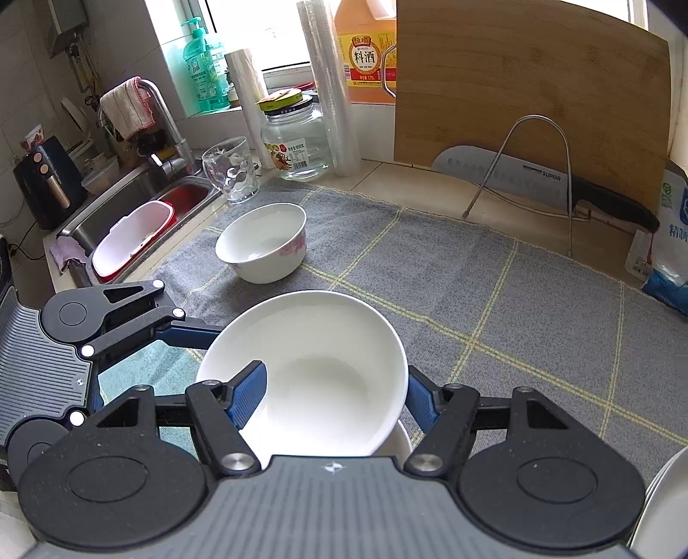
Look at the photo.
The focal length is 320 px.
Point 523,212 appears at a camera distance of 0.364 m.
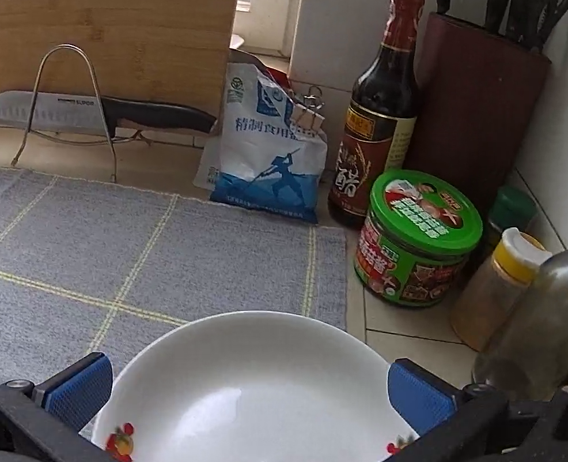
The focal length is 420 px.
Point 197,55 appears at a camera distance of 0.426 m.
